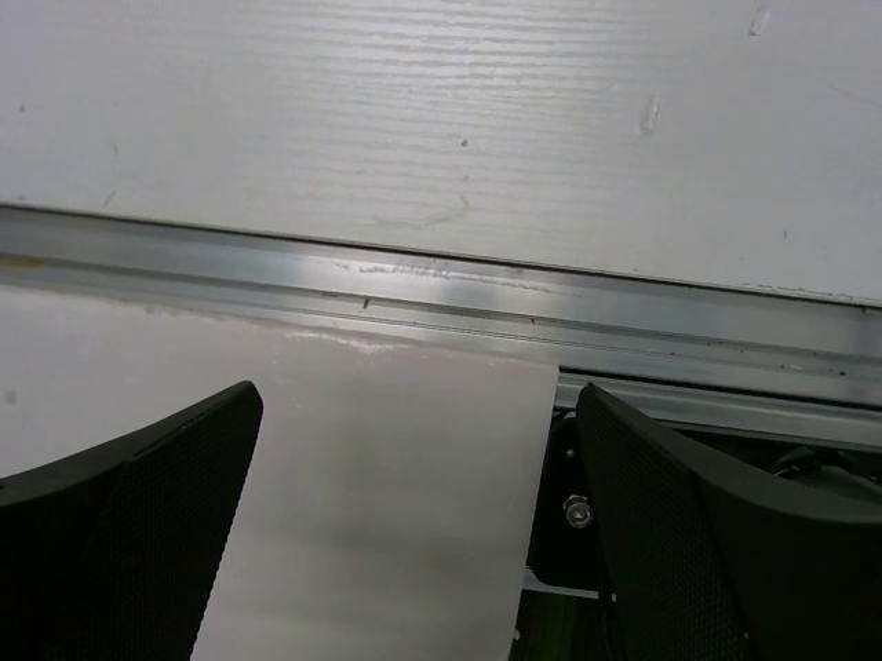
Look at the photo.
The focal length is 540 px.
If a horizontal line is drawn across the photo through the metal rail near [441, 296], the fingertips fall below it.
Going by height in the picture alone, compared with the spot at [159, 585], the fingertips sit higher.
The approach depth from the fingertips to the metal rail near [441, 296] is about 0.06 m.
